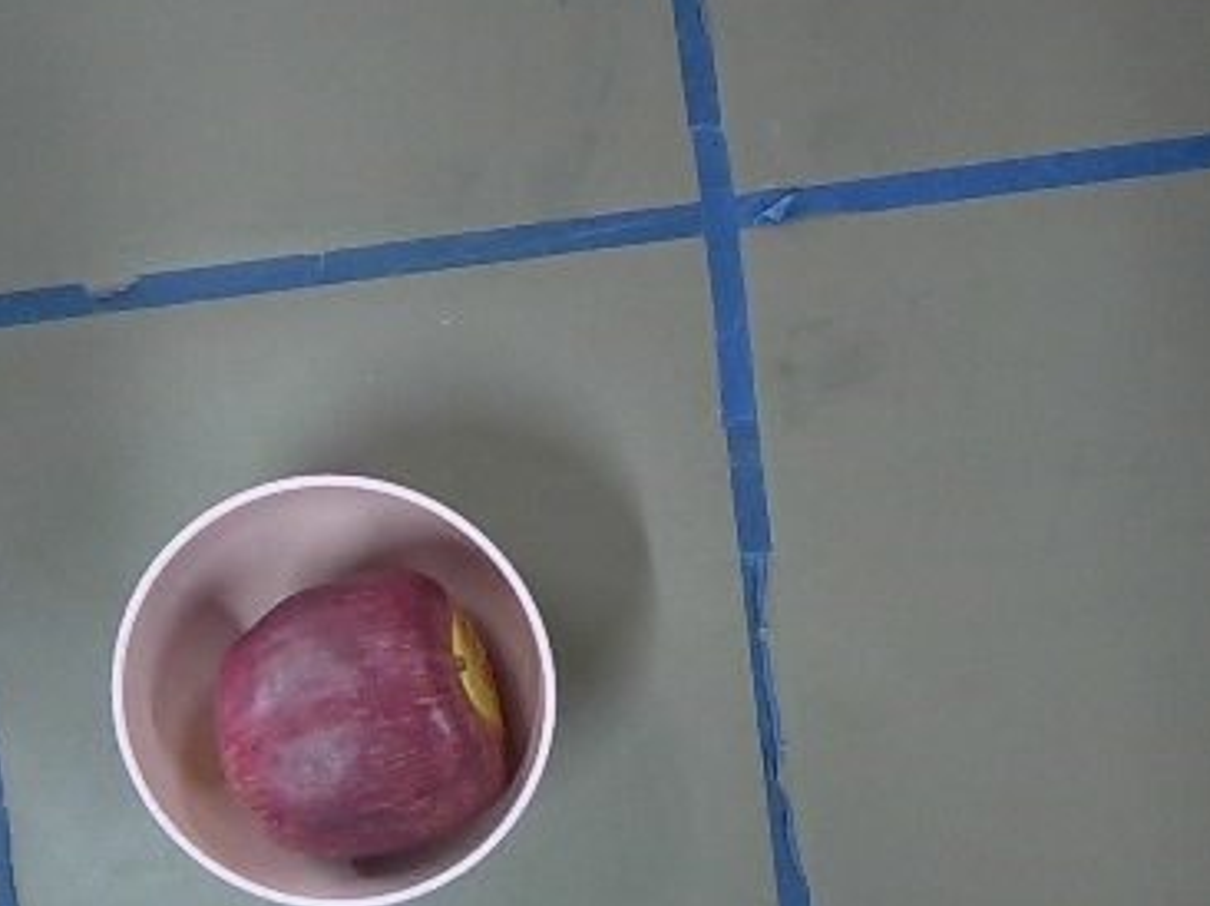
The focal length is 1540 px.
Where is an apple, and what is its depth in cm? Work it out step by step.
Location: (362, 719)
Edges: (219, 755), (495, 686)
Apparent size = √((495 - 219)² + (755 - 686)²) = 284 px
Real size ≈ 7.5 cm
Distance from the camera = focal length · real size / apparent size = 1540 · 7.5 / 284 = 40.7 cm
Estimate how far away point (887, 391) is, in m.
0.46
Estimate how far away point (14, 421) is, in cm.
46.2
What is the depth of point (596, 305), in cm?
45.5
